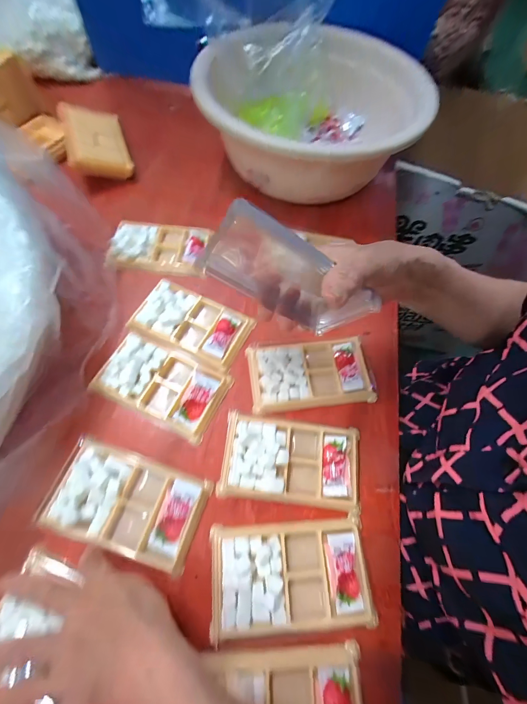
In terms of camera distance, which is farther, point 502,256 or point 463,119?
point 463,119

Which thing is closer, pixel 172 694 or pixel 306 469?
pixel 172 694

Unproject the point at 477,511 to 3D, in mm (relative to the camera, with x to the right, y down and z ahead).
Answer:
(151, 113, 208)

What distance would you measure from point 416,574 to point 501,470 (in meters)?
0.171

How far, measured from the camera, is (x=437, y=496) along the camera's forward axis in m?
0.241

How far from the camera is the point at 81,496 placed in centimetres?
26.3

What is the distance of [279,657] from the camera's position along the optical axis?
0.763 ft

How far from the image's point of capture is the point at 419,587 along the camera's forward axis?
28.6 cm

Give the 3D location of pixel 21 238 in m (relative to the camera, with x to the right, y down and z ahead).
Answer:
(-0.226, -0.106, 0.274)

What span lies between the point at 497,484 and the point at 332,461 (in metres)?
0.132

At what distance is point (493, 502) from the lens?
0.650 feet

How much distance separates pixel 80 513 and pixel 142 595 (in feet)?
0.294

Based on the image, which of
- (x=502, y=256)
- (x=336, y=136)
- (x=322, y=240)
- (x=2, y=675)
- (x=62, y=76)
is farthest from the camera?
(x=502, y=256)

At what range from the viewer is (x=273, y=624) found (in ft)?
0.786

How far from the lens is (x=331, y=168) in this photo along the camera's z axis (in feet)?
1.189

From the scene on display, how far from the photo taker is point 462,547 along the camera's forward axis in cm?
21.3

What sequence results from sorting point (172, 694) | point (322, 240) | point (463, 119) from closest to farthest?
point (172, 694)
point (322, 240)
point (463, 119)

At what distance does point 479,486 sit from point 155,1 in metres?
0.596

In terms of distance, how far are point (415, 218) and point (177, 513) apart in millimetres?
762

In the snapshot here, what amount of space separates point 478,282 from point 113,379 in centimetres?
38.2

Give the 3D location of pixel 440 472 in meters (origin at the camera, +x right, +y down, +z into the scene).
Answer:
(0.142, 0.096, 0.234)

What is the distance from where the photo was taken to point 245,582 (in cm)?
24.6

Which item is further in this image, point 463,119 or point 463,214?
point 463,119
